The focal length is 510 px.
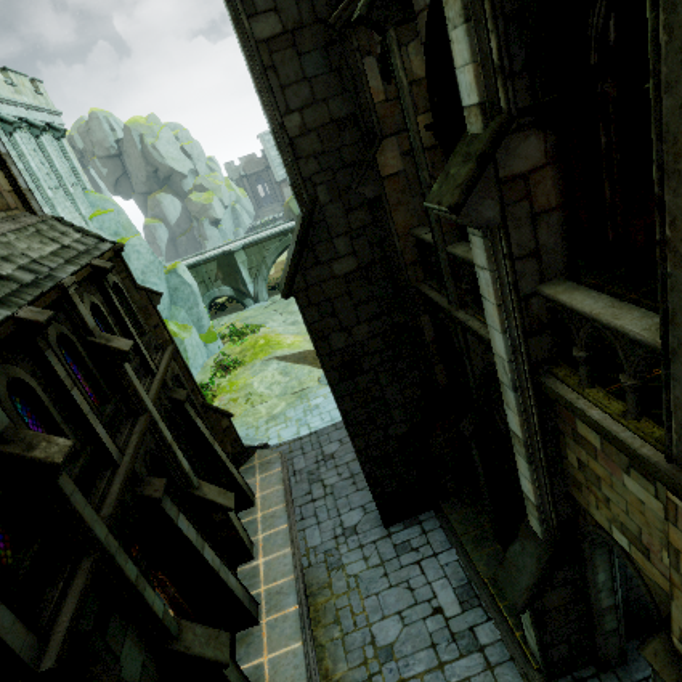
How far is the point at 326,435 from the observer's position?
20.7 metres

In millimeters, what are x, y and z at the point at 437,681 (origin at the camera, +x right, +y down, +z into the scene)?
(2034, 7198, 10023)

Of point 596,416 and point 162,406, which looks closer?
point 596,416

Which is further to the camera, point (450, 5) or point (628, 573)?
point (628, 573)

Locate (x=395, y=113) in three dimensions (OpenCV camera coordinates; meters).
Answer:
(1.15, -4.60, 11.10)

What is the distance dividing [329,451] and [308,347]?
1109 cm

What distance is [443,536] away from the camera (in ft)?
44.7

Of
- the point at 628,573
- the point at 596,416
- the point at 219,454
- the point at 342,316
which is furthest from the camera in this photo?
the point at 219,454

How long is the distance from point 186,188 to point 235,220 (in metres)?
6.94

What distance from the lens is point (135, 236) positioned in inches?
1147

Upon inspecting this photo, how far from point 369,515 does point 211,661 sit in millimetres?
6989

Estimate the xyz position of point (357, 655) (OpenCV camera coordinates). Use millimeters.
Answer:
(373, 7338, 11195)

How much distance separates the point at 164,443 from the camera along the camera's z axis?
13393mm

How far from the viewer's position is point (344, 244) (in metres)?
11.9

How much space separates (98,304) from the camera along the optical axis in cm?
1405

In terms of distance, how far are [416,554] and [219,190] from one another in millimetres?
63197

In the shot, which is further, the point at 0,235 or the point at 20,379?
the point at 0,235

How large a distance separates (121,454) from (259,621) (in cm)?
565

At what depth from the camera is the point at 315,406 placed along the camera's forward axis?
23.3 metres

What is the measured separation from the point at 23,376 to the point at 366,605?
9.24m

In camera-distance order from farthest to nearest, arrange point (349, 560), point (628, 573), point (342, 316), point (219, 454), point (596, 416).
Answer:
point (219, 454), point (349, 560), point (342, 316), point (628, 573), point (596, 416)

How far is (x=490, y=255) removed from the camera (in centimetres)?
646

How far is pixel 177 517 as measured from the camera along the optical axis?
11.6 m
